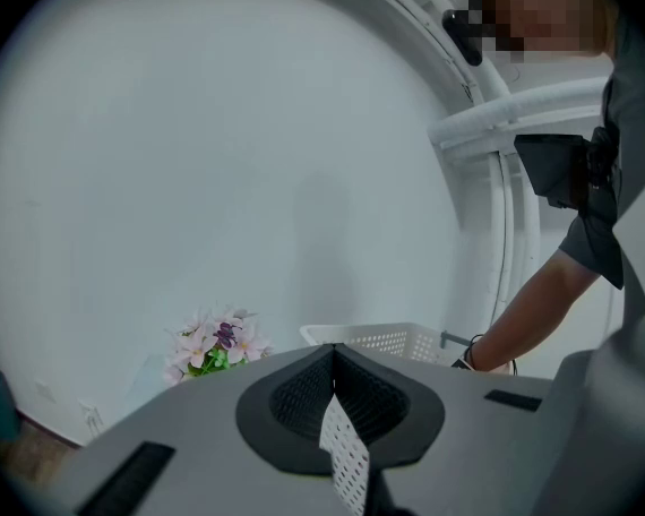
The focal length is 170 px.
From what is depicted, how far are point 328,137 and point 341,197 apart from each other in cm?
21.4

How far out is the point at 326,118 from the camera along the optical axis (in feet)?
1.63

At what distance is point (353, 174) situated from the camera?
0.56m

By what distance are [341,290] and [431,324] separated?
0.72 metres

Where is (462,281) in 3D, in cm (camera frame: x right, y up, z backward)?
(98.0, -16.3, -98.0)

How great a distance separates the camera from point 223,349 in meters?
0.23

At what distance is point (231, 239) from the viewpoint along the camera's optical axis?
0.40m

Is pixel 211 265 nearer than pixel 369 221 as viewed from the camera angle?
Yes

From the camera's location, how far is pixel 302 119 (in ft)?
1.51

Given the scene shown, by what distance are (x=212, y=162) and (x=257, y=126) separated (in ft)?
0.55

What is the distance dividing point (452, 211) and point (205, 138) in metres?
1.27

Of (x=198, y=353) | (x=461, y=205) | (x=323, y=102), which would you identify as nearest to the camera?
(x=198, y=353)

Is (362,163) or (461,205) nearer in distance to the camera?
(362,163)

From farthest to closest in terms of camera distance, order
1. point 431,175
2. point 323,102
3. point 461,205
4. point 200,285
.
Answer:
point 461,205 → point 431,175 → point 323,102 → point 200,285

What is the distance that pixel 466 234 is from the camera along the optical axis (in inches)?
38.75

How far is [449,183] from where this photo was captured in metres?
0.90

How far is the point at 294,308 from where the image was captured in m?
0.49

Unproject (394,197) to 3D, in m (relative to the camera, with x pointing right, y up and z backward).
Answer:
(0.297, 0.255, -0.654)

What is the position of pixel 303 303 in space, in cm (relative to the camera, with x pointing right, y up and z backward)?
(-5.7, -13.7, -50.0)

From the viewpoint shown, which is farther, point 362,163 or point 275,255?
point 362,163

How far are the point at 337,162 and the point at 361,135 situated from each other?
0.19 meters

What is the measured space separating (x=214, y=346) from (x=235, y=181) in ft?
1.25

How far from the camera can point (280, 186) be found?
0.45 meters
